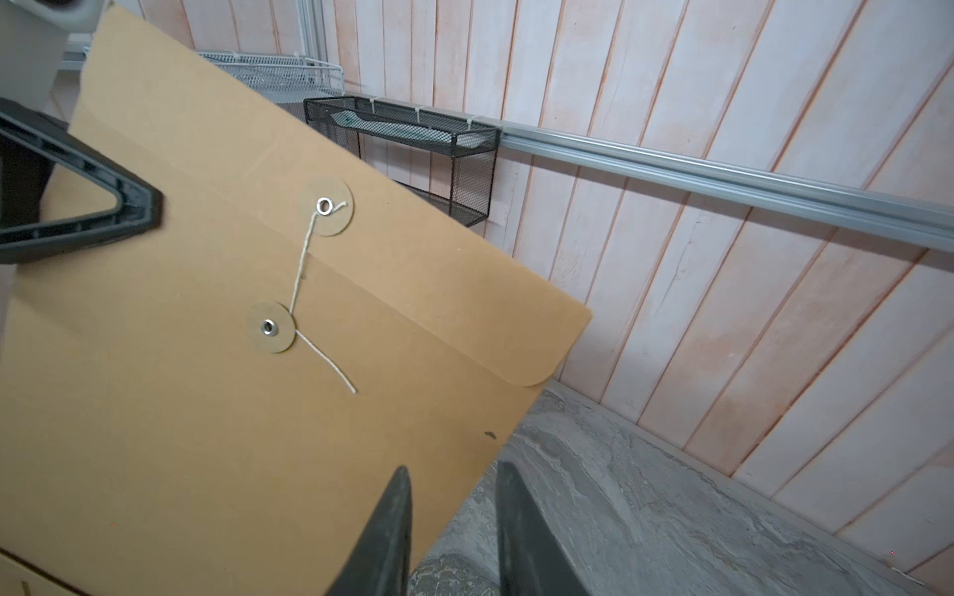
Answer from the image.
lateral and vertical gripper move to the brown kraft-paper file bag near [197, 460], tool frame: 0.137 metres left, then 0.063 metres down
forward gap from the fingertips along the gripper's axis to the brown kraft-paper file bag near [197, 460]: 0.056 metres
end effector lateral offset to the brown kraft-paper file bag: 0.137 metres left
